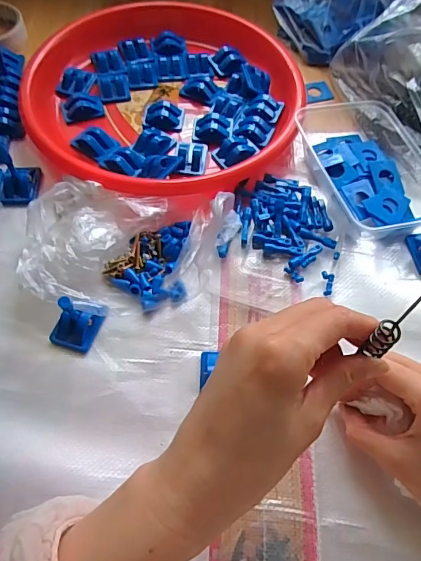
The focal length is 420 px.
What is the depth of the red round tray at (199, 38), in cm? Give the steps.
Opposite edges: (19, 98), (305, 98)
Physical size ≈ 32.7 cm
Size in pixels = 305 - 19 = 286 px
Distance from the camera = focal length * physical size / size in pixels = 420 * 32.7 / 286 = 48.0 cm
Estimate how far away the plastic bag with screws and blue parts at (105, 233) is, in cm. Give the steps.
Opposite edges: (24, 243), (218, 260)
Physical size ≈ 17.5 cm
Size in pixels = sqrt((218 - 24)^2 + (260 - 243)^2) = 195 px
Distance from the camera = focal length * physical size / size in pixels = 420 * 17.5 / 195 = 37.7 cm
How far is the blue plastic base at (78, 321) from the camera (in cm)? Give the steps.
Opposite edges: (84, 301), (71, 351)
Physical size ≈ 4.2 cm
Size in pixels = sqrt((84 - 71)^2 + (351 - 301)^2) = 52 px
Distance from the camera = focal length * physical size / size in pixels = 420 * 4.2 / 52 = 33.9 cm
